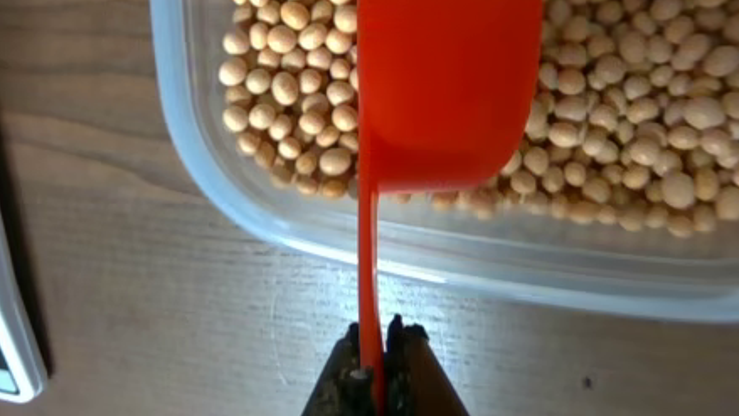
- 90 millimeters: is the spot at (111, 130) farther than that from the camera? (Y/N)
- Y
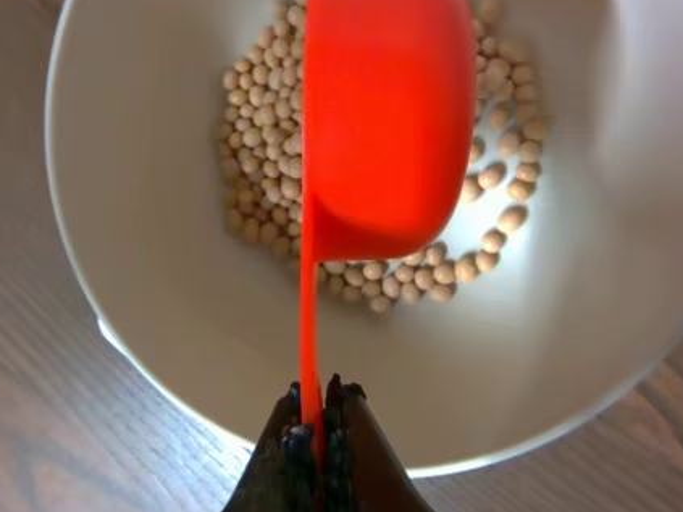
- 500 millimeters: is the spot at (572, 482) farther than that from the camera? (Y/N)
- N
